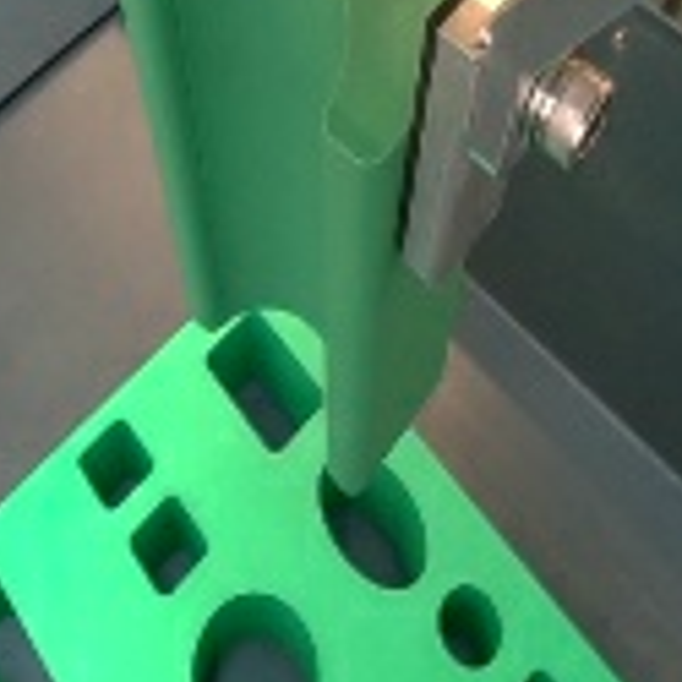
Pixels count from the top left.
Prompt: In terms of distance to the camera, which is greater: the surface at (188, 13) or the surface at (570, 482)? Use a full sentence.
Response: Depth comparison of the surface at (188, 13) and the surface at (570, 482): the farther is the surface at (570, 482).

Prompt: From the camera's point of view, which is nearer: the surface at (210, 635) or the surface at (504, 210)? Use a full sentence.
Response: Weighing the surface at (210, 635) against the surface at (504, 210) for camera distance, the nearer is the surface at (210, 635).

Prompt: Given the surface at (24, 308) and the surface at (362, 177), return the one closer to the camera. Use a full sentence.
Response: Between the surface at (24, 308) and the surface at (362, 177), the one that comes first in depth is the surface at (362, 177).

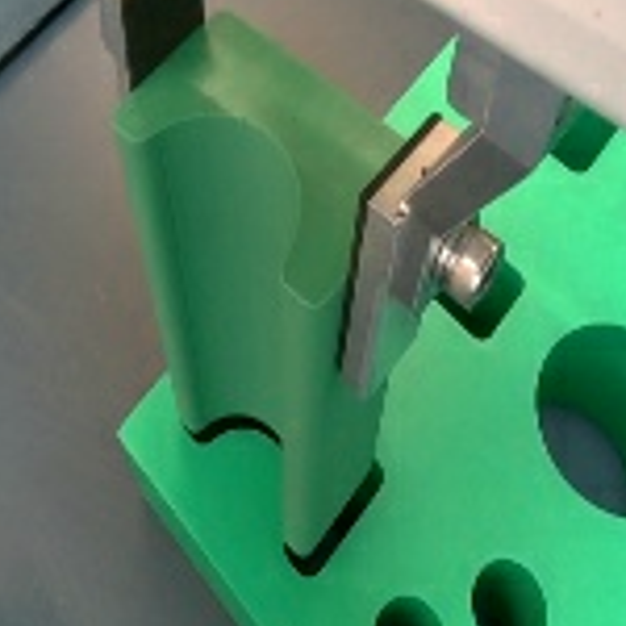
Prompt: In terms of distance to the camera, which is greater: the surface at (56, 93) or the surface at (277, 540)? Use a full sentence.
Response: Depth comparison of the surface at (56, 93) and the surface at (277, 540): the farther is the surface at (56, 93).

Prompt: From the camera's point of view, which is nearer: the surface at (198, 60) or the surface at (18, 135)? Use a full sentence.
Response: Weighing the surface at (198, 60) against the surface at (18, 135) for camera distance, the nearer is the surface at (198, 60).

Prompt: Given the surface at (398, 265) and the surface at (319, 81), return the one closer to the camera. Use a full sentence.
Response: Between the surface at (398, 265) and the surface at (319, 81), the one that comes first in depth is the surface at (398, 265).

